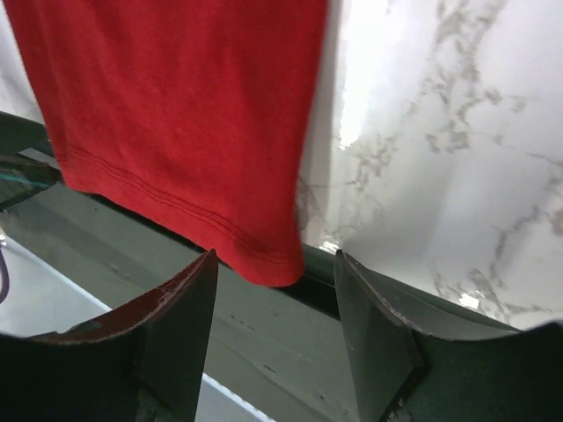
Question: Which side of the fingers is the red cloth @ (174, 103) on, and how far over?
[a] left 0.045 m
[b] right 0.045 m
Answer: [a]

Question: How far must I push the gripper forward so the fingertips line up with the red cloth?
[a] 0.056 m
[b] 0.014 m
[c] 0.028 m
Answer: [a]

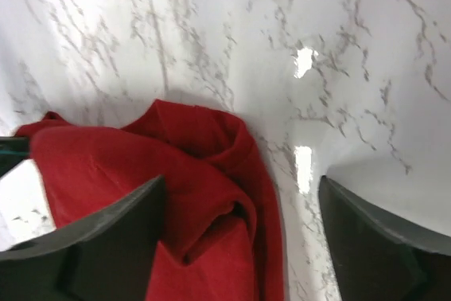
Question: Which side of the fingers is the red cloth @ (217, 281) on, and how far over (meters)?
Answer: left 0.013 m

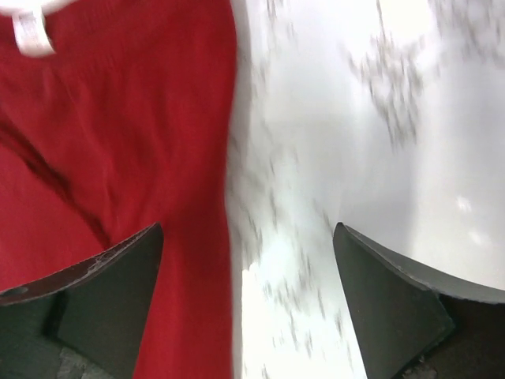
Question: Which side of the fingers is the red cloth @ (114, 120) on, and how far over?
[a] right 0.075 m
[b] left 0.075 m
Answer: [b]

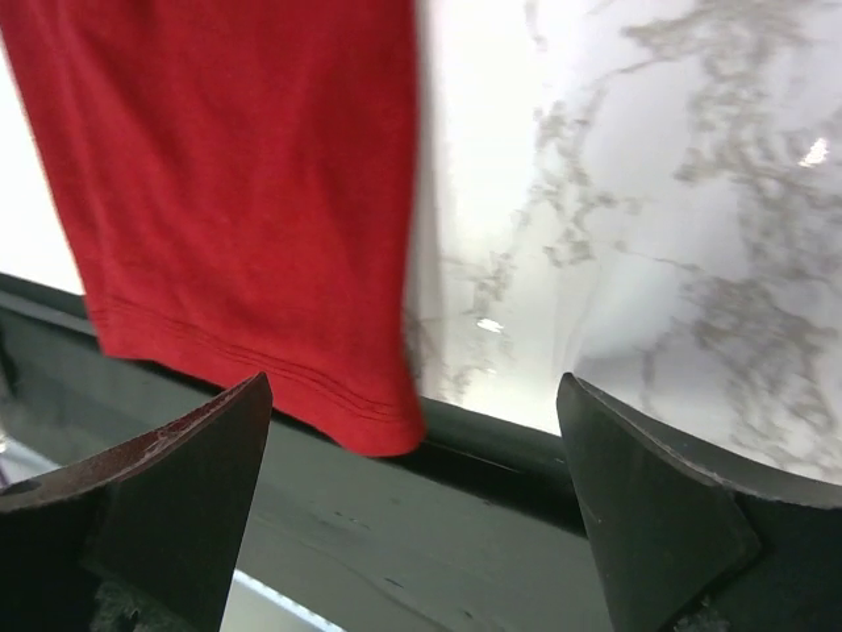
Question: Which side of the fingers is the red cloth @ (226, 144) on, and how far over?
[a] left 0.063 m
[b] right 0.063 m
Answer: [a]

